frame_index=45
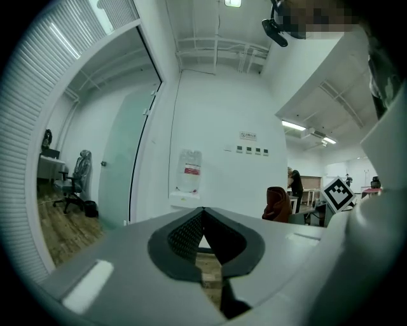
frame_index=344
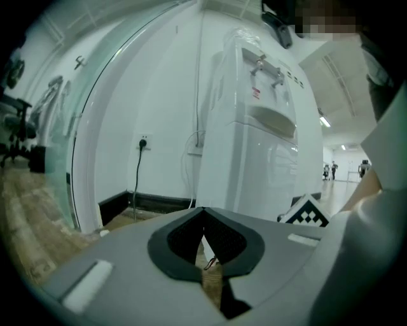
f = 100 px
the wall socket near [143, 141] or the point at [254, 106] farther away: The wall socket near [143, 141].
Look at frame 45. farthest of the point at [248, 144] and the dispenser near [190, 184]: The point at [248, 144].
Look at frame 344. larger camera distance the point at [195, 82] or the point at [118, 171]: The point at [195, 82].
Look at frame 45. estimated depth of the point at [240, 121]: 130 cm.
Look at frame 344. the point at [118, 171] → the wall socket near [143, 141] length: 20 cm.
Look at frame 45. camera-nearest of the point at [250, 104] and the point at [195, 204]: The point at [195, 204].
